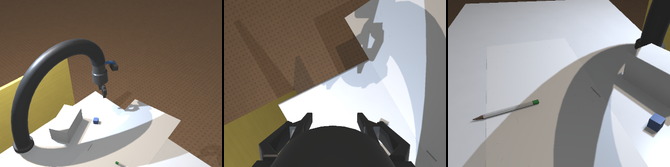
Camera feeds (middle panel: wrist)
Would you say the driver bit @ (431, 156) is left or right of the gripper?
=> Right.
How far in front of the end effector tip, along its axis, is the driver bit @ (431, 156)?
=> 8.3 centimeters.
